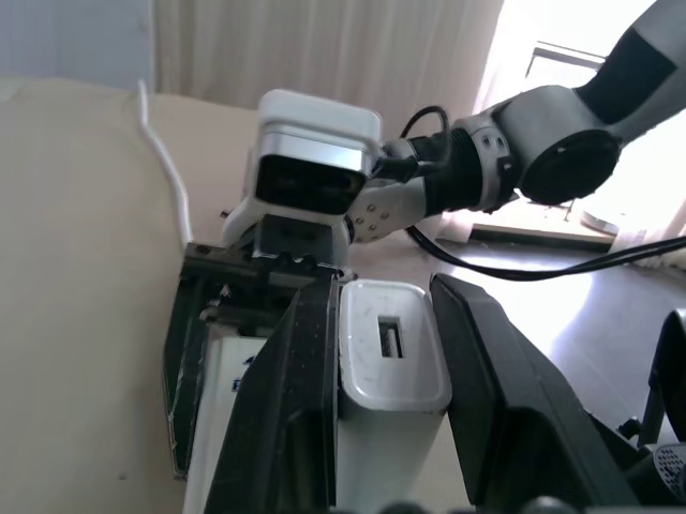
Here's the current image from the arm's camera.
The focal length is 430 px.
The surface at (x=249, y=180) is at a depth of 194 mm.
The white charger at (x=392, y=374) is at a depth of 80 mm.
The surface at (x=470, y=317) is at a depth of 76 mm.
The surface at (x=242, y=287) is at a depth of 189 mm.
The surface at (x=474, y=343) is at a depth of 71 mm.
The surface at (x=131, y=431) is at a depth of 159 mm.
